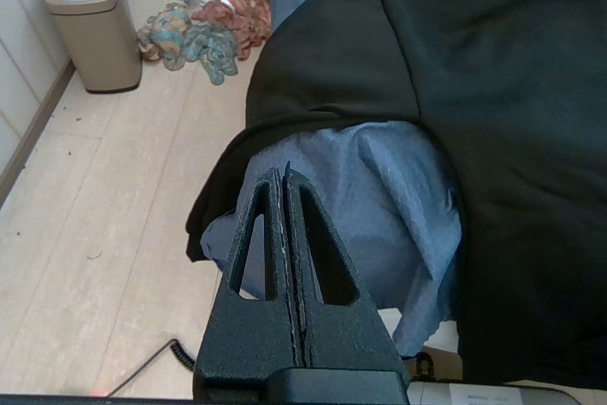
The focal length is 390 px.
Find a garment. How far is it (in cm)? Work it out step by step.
Position in the image: (371, 165)
Edge pixels: (292, 135), (454, 281)
Span in pixels = sqrt((454 - 292)^2 + (281 - 135)^2) = 218 px
Real span: about 20.4 cm
Distance from the camera = focal length * real span / span in pixels = 390 * 20.4 / 218 = 36.5 cm
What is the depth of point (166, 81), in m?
1.247
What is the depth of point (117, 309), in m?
0.850
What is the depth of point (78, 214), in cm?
98.4
